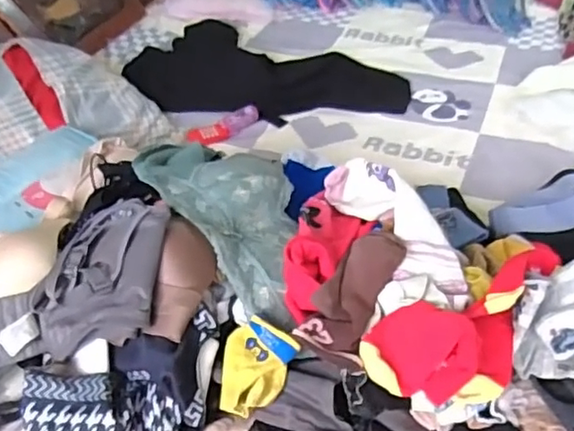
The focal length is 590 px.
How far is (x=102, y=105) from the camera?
1.089 metres

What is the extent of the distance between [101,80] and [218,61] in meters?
0.252

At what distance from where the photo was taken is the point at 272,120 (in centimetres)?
114.9

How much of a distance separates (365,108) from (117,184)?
594 mm

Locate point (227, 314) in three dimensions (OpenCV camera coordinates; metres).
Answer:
(-0.063, 0.105, 0.625)

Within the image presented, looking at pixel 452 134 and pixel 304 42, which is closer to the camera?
pixel 452 134

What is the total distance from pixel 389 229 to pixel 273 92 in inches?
24.53

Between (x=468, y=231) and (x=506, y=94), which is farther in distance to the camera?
(x=506, y=94)

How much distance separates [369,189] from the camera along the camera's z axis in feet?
2.252

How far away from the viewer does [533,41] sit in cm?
132.0

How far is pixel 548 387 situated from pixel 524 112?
2.208 ft

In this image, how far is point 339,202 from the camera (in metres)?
0.710

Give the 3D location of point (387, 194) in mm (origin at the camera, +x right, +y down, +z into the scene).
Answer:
(115, -24, 673)

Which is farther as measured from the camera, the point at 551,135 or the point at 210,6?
the point at 210,6

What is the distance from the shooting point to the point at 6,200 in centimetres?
84.3

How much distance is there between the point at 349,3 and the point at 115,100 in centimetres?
70.3

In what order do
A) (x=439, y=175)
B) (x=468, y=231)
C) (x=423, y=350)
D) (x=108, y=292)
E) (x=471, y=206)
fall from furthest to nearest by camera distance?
1. (x=439, y=175)
2. (x=471, y=206)
3. (x=468, y=231)
4. (x=108, y=292)
5. (x=423, y=350)

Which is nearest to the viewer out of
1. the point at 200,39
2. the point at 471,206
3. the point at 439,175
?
the point at 471,206

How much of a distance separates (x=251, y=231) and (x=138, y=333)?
0.161 metres

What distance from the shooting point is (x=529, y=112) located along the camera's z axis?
42.88 inches

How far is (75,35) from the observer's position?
1.396 metres

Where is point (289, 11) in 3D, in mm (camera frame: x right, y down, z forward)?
(7, -515, 1494)

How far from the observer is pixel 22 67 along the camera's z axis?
107.8 centimetres
